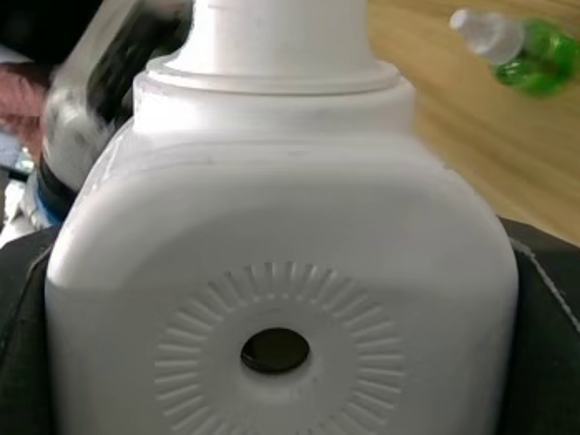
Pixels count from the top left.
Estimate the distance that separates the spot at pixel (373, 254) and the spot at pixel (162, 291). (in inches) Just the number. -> 0.9
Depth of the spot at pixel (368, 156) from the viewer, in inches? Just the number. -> 2.9
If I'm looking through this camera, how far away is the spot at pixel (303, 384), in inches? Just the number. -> 3.2
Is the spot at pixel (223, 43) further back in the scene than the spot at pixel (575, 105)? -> nope
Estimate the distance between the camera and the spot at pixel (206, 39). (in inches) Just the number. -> 3.0
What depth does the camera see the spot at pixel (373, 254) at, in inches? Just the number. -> 2.9
